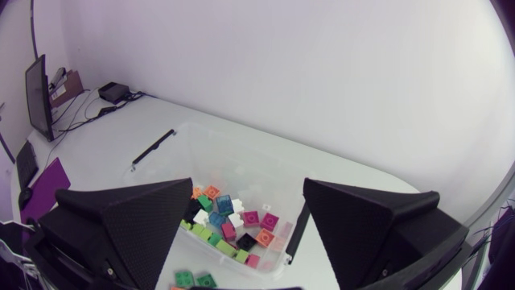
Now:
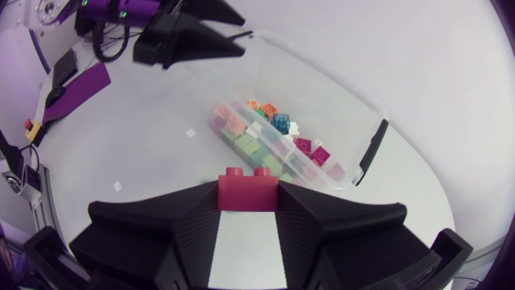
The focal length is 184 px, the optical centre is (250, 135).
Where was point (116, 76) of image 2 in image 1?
[73, 177]
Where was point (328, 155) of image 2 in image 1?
[277, 218]
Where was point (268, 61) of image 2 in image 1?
[197, 151]
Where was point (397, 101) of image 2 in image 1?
[337, 133]
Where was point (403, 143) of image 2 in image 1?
[355, 167]
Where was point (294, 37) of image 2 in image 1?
[223, 102]
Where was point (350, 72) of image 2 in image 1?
[284, 121]
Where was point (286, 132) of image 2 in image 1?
[232, 211]
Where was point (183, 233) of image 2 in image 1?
on the gripper
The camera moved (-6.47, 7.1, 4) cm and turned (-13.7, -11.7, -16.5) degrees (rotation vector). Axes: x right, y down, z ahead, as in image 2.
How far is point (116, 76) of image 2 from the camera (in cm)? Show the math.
Same point in image 1: (73, 177)
Lens distortion: too large to triangulate
Estimated depth ≈ 48.1 cm
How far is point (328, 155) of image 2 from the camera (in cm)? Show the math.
Same point in image 1: (277, 218)
Lens distortion: too large to triangulate
Estimated depth ≈ 35.0 cm
